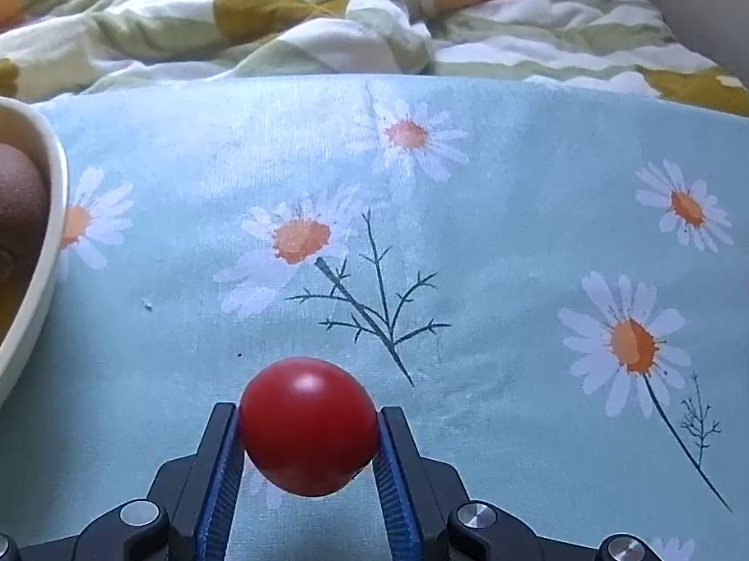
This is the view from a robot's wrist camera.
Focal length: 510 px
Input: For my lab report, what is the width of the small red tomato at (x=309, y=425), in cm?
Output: 3.0 cm
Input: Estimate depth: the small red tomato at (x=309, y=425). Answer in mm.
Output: 103 mm
